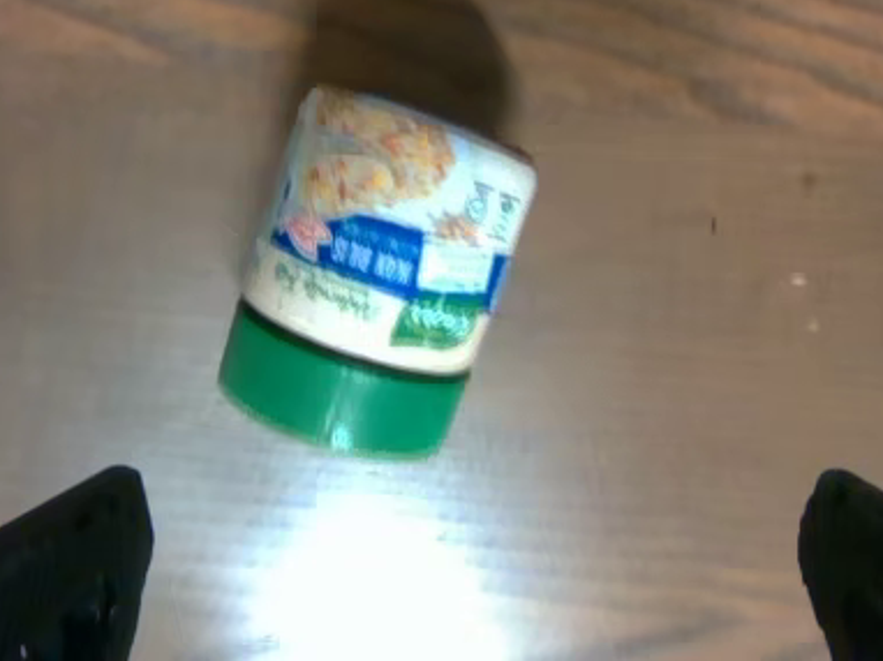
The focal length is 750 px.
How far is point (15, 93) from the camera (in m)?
0.220
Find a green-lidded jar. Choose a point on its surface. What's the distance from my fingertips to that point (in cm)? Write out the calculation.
Where the fingertips would meet: pixel (463, 511), depth ≈ 9.5 cm
Green-lidded jar: pixel (380, 260), depth ≈ 17.3 cm
Forward = object depth - fingertip depth = 17.3 - 9.5 = 7.8 cm
Right of the fingertips ≈ -2.0 cm
Down from the fingertips ≈ -3.1 cm
Straight-line distance = sqrt(forward^2 + right^2 + down^2) = sqrt(7.8^2 + (-2.0)^2 + (-3.1)^2) = 8.6 cm
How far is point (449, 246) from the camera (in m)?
0.177
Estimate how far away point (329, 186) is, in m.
0.174
